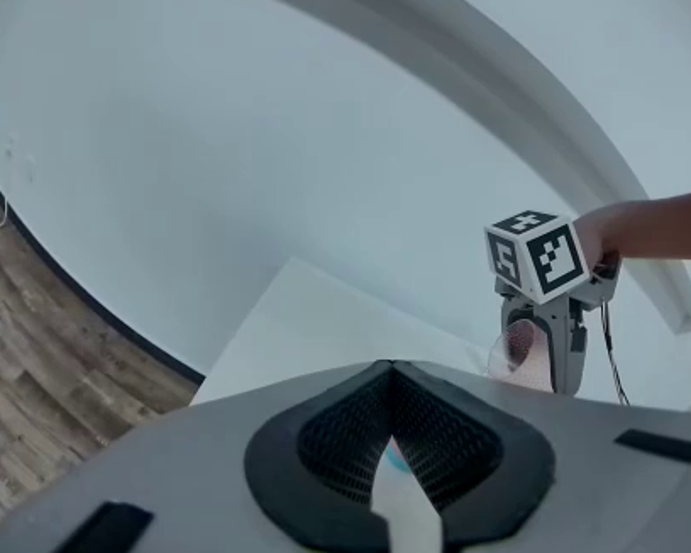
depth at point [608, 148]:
41.0 cm
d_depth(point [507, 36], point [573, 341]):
14.2 cm
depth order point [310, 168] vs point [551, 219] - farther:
point [310, 168]
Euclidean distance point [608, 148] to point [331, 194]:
79.3 cm
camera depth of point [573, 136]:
49.1 cm
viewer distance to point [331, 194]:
66.1 cm
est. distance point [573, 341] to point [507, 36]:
62.7 cm
